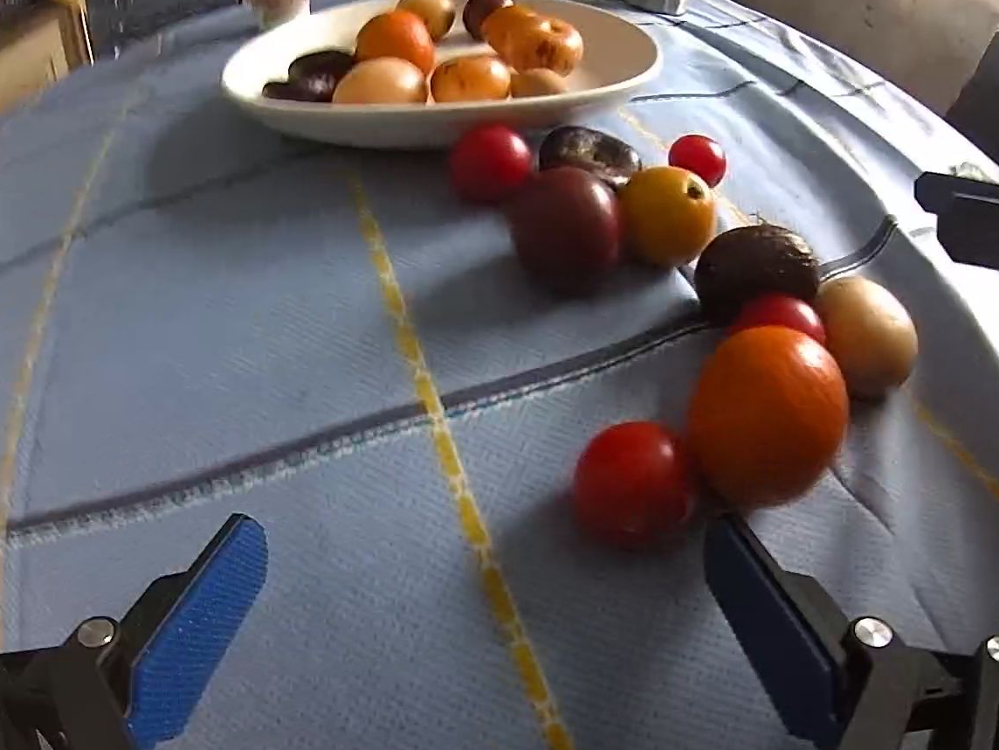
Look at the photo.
Pick the farther one: the dark wrinkled fruit at column 754, row 267 or the red tomato at column 632, row 483. The dark wrinkled fruit.
Would the red tomato at column 632, row 483 make it through a 10 millimeters-wide passage? True or false? False.
What depth would a depth sensor at the camera report for the tan round fruit at column 868, row 335? A rough figure will do. 136 millimeters.
